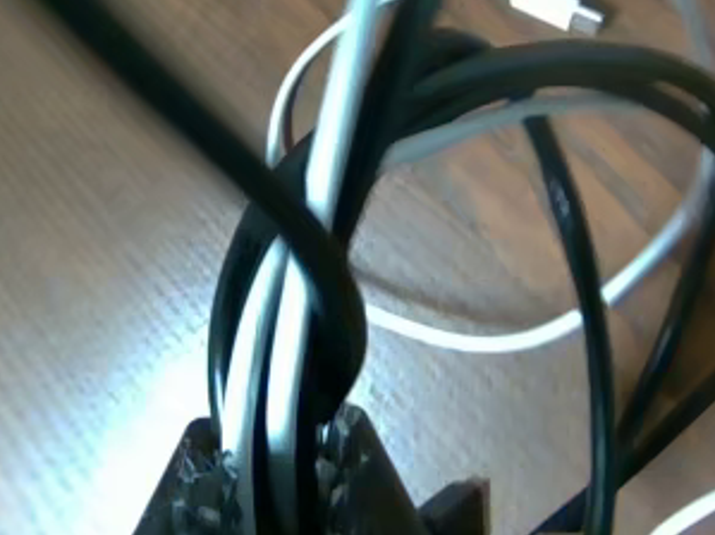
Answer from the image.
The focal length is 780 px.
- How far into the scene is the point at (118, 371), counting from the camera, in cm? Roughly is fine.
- It's roughly 25 cm from the lens.
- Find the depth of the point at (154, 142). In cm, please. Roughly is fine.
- 24 cm or so.
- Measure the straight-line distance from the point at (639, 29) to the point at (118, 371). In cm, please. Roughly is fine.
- I'd say 18 cm.
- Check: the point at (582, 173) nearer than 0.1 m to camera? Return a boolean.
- False
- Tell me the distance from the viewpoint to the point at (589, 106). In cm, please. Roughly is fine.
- Looks like 20 cm.
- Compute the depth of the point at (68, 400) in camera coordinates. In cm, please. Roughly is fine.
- The camera is 26 cm from the point at (68, 400).
